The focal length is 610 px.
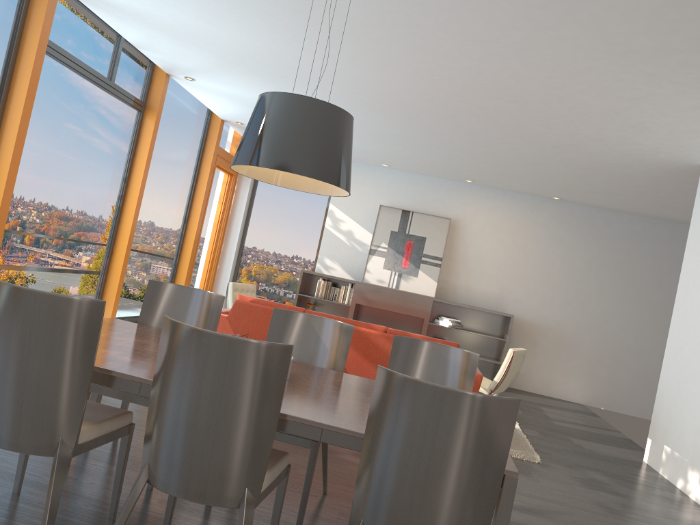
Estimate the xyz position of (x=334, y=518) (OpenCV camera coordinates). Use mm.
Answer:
(-79, 1341, 3111)

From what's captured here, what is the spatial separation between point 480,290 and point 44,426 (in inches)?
335

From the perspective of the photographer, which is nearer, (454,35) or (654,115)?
(454,35)

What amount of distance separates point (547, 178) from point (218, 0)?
5417 mm

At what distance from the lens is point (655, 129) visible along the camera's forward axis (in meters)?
5.60

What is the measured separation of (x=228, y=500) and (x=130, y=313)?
258 inches

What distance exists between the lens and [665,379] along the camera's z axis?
6146mm

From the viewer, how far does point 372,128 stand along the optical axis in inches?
307

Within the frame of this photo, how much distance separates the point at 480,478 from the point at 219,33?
4.85 metres

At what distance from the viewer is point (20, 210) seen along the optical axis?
18.3 feet

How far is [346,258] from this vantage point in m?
10.3

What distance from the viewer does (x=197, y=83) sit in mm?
7435

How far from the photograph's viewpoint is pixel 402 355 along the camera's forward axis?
3.38 metres

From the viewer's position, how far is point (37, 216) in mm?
5831

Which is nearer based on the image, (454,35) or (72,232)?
(454,35)

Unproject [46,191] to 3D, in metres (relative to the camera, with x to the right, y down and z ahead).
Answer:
(-2.94, -0.64, 5.88)

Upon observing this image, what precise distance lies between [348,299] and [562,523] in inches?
240

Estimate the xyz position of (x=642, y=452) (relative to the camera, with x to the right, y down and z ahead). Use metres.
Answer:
(3.24, 2.16, 6.72)

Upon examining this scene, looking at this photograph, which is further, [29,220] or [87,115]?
[87,115]

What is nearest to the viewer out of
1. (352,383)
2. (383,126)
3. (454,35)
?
(352,383)

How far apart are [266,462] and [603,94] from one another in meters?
4.33

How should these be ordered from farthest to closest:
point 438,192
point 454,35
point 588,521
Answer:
point 438,192, point 454,35, point 588,521

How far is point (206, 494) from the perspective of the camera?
6.64 ft
